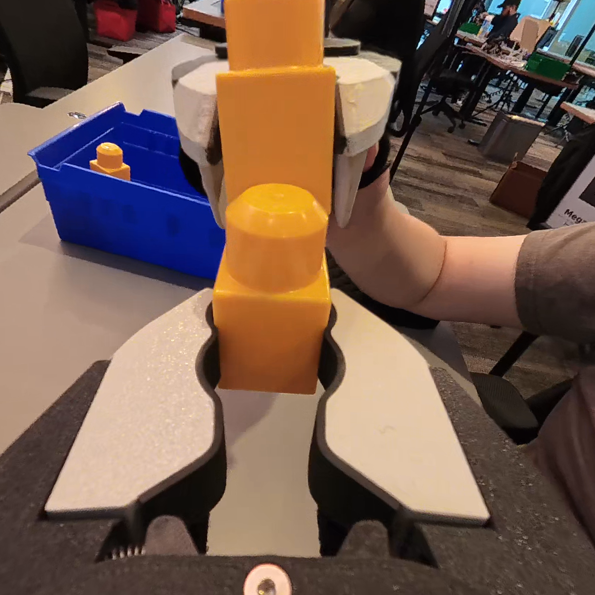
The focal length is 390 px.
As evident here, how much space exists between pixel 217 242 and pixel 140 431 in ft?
1.183

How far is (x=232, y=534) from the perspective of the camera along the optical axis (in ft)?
0.850

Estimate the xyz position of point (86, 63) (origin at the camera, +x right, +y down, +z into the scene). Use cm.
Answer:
(-75.6, -82.3, 138.0)

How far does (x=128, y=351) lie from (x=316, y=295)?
5.0 centimetres

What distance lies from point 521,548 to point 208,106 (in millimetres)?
129

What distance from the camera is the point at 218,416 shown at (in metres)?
0.077

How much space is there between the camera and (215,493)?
0.073 m

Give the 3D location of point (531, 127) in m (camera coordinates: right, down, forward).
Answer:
(2.171, -1.574, 3.913)

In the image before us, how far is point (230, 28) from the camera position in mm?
101

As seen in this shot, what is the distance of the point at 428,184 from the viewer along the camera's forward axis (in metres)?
3.070

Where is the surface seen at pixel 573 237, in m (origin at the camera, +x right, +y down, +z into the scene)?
(0.256, -0.054, 0.387)

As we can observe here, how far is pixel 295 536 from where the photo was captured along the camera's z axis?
0.888ft

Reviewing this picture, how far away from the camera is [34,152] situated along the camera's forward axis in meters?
0.373

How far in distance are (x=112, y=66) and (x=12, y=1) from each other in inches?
105.54

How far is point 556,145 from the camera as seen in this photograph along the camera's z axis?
15.479 feet

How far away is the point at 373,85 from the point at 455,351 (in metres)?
0.415

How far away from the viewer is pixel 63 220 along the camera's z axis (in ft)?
1.371

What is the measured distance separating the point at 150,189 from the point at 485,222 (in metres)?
2.805
